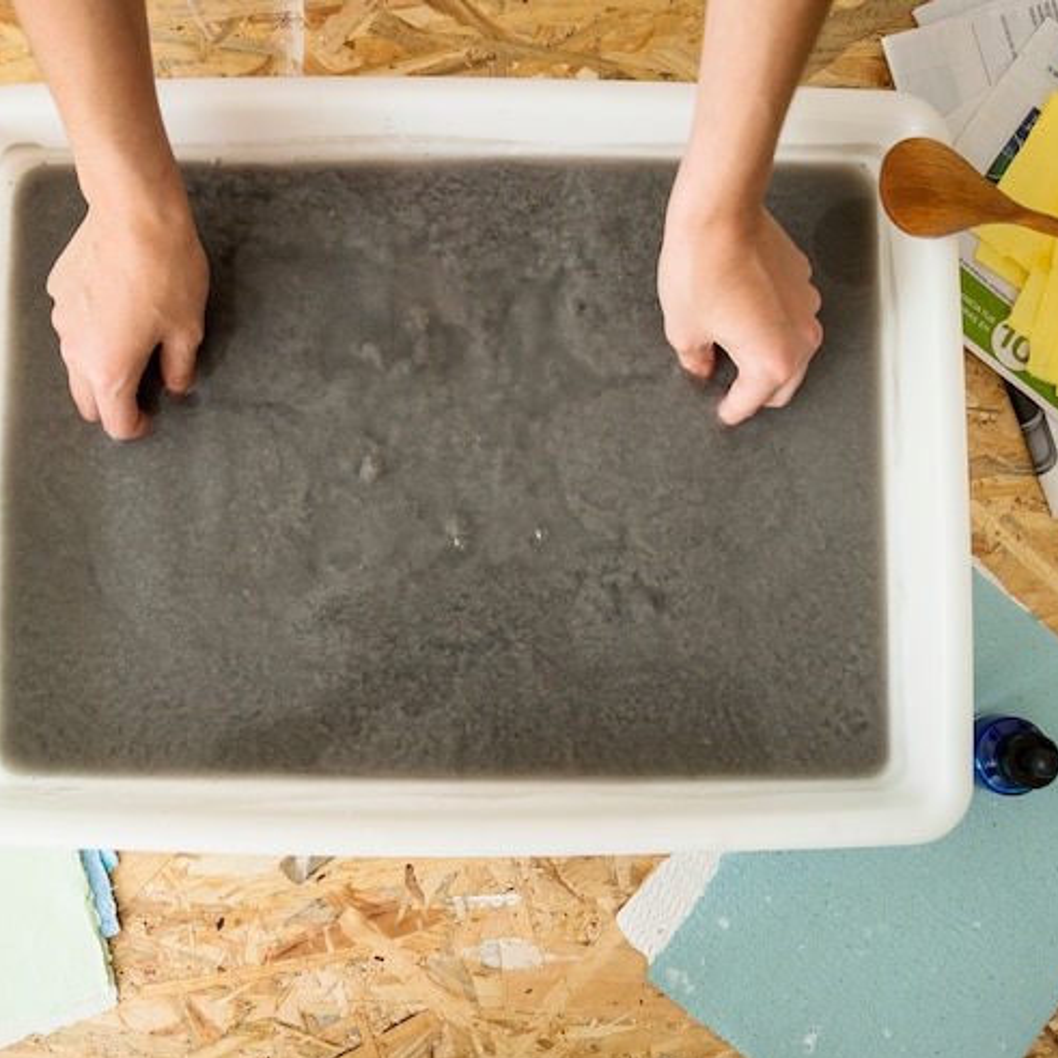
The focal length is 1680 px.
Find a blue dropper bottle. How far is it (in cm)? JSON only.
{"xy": [1013, 755], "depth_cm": 100.4}
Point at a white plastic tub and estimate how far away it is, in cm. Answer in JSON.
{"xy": [416, 804], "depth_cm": 88.6}
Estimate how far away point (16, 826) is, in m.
0.867
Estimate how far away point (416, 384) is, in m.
0.910
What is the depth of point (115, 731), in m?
0.899
